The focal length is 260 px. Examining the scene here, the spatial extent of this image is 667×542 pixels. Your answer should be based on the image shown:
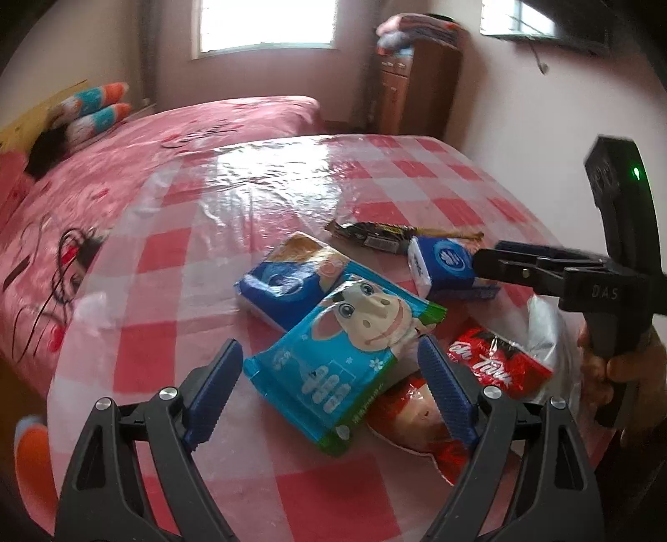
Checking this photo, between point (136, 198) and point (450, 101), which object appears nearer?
point (136, 198)

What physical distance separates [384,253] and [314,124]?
1187 millimetres

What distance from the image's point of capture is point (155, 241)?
21.7 centimetres

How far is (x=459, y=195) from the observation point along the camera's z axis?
1.030ft

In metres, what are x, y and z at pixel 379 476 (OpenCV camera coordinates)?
(0.027, 0.111, 0.104)

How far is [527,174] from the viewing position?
68.5cm

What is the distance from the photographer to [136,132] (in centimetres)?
92.1

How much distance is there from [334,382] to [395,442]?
49mm

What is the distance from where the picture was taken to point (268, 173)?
1.031ft

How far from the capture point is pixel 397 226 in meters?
0.230

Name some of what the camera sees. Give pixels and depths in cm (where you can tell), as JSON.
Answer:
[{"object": "orange stool", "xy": [28, 462]}, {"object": "teal cow-print packet", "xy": [346, 351], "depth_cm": 12.9}, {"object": "pink bed", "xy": [167, 137], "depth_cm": 73.9}, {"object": "tissue pack", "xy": [442, 267], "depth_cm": 17.9}, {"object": "wooden cabinet", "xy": [412, 92], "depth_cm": 114.1}, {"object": "red-checked table", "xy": [292, 176], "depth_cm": 31.1}]

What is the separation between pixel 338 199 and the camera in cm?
27.9

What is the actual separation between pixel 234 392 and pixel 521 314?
23.9cm

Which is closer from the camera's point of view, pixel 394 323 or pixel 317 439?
pixel 317 439

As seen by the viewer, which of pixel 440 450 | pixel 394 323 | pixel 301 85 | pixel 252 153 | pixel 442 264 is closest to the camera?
pixel 440 450

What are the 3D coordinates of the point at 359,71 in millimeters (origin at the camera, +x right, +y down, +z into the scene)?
(285, -1895, 1861)

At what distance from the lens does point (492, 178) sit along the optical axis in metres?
0.380

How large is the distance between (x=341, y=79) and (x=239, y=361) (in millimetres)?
2624
